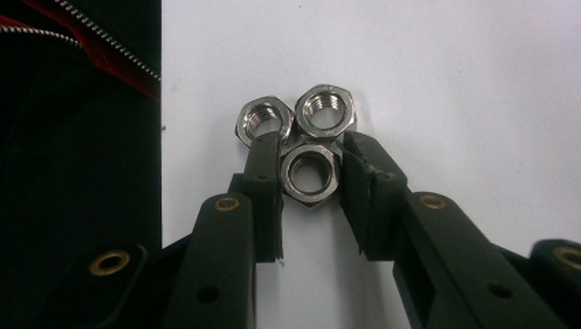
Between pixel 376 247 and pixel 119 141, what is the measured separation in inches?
5.29

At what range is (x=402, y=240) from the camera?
7.3cm

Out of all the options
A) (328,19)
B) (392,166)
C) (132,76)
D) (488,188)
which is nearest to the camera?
(392,166)

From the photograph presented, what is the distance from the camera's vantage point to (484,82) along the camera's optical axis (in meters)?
0.11

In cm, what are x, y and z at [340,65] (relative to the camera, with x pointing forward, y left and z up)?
(12.1, -2.0, 4.0)

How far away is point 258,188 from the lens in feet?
0.25

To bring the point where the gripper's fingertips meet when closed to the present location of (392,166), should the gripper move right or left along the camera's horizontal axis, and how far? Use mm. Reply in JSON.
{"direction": "right", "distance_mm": 17}

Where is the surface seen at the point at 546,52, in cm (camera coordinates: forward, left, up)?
(10.7, -9.3, 4.0)

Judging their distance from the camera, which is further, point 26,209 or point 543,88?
point 26,209

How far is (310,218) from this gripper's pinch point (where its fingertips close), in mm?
14

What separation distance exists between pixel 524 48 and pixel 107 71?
19.2 cm

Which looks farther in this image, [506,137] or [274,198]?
[506,137]

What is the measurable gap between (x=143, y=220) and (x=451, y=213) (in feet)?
0.40

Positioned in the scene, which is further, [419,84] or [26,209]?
[26,209]

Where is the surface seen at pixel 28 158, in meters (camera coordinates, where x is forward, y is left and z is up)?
(0.139, 0.123, 0.003)

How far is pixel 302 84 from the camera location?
121mm

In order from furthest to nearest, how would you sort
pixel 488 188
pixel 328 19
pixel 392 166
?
1. pixel 328 19
2. pixel 488 188
3. pixel 392 166

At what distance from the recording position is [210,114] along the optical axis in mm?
126

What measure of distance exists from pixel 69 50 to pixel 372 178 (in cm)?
16.5

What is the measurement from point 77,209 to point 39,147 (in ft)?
0.12

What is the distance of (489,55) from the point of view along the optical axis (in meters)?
0.11

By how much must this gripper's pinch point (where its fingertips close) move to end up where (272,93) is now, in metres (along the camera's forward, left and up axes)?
(0.010, 0.016, 0.035)

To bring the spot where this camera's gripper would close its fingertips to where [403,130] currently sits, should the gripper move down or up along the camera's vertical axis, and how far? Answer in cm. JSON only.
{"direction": "up", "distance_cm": 1.9}

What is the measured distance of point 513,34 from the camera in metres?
0.11

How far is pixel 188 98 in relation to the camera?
130 mm

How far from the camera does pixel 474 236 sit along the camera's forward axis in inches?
2.38
